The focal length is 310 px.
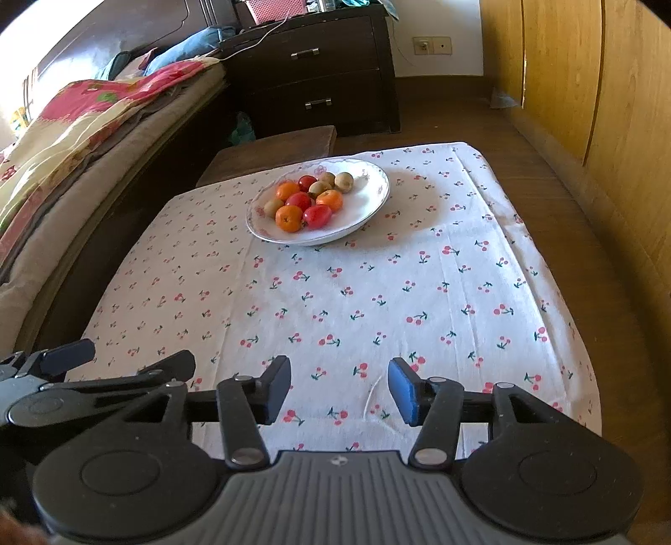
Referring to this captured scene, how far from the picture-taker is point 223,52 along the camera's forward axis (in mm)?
788

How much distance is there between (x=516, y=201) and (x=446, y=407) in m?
0.842

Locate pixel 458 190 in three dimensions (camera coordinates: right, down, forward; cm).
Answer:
(15.9, -13.4, 37.7)

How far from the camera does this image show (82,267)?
0.383 metres

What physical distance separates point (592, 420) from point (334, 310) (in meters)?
0.269

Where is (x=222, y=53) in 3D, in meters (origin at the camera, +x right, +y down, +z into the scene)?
(-0.399, -0.820, 0.790)

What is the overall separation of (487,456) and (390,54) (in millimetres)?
1115

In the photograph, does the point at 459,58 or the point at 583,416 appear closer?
the point at 583,416

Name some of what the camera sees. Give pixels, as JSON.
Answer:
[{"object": "white plate", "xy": [371, 196]}]

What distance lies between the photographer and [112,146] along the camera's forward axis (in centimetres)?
45.8

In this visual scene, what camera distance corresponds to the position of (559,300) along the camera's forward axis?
25.1cm

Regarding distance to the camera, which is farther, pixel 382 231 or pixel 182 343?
pixel 382 231

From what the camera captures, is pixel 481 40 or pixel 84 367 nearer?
pixel 84 367

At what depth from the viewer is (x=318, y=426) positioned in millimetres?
233

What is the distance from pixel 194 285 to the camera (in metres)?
0.369

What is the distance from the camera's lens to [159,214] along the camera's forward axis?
530 mm

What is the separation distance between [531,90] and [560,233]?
53.5 cm

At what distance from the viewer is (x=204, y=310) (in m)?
0.338
